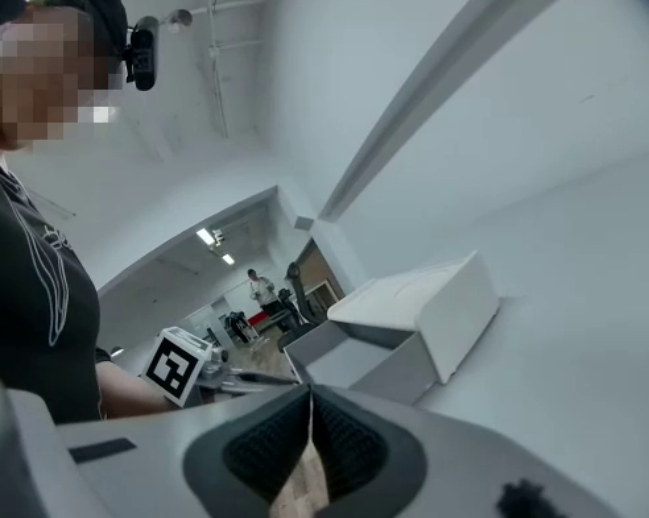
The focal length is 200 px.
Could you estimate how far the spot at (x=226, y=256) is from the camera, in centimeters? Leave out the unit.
467.6
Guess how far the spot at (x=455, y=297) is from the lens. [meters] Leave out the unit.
0.179
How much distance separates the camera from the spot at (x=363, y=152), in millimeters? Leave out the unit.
1290
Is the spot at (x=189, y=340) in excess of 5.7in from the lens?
yes
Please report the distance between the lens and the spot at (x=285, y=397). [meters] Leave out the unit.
0.083
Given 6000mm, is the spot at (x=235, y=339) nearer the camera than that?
yes
